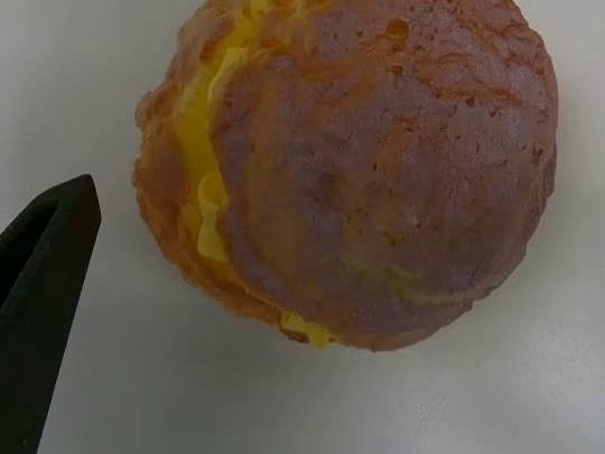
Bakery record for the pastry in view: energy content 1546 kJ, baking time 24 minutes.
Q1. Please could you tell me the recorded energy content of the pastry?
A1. 1546 kJ

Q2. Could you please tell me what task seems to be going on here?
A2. Possibly picking up a filled bun

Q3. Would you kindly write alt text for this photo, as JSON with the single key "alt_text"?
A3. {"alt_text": "A round, browned bun with yellow filling on a pale surface, with a dark gripper finger at the left edge"}

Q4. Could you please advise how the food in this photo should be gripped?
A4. Hold it gently by its sides so it isn't crushed and the filling doesn't squeeze out.

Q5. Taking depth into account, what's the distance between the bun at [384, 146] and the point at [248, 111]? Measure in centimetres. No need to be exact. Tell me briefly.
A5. I get 2 centimetres.

